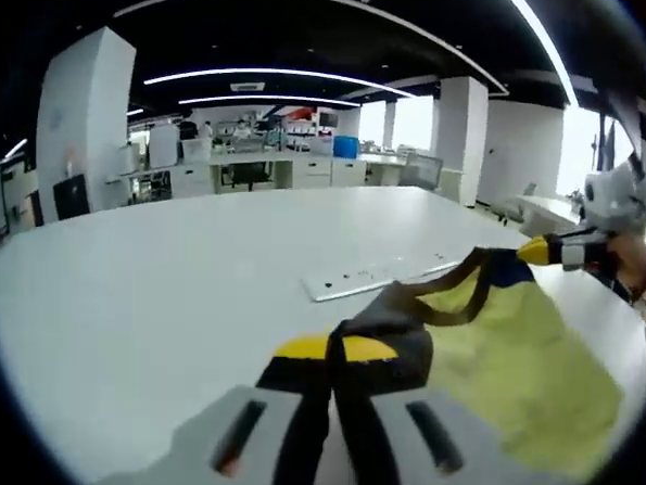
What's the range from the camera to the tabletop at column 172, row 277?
Approx. 0.31 m.

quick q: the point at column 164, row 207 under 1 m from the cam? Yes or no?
Yes.

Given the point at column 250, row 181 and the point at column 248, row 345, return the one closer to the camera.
The point at column 248, row 345.

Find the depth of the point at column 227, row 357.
Approx. 0.20 m.

